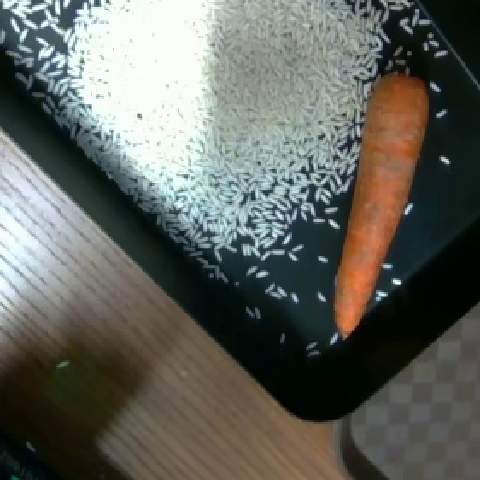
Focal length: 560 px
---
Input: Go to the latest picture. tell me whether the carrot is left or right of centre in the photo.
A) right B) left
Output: A)
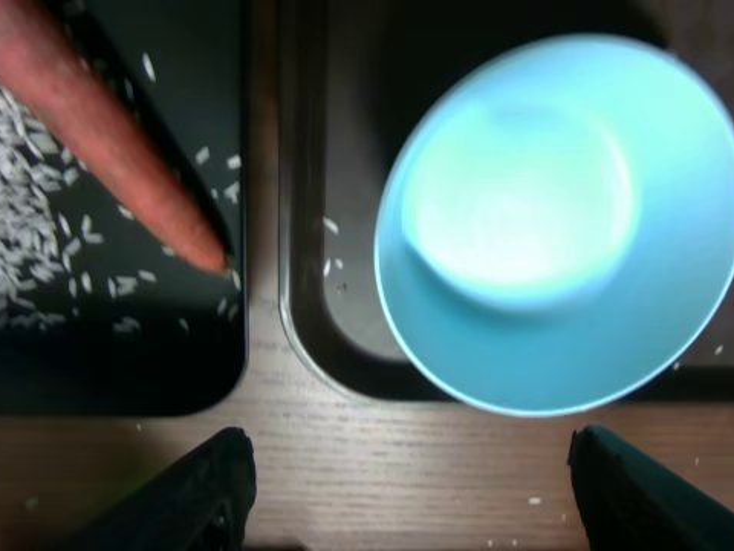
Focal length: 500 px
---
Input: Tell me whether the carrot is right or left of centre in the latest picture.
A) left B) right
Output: A)
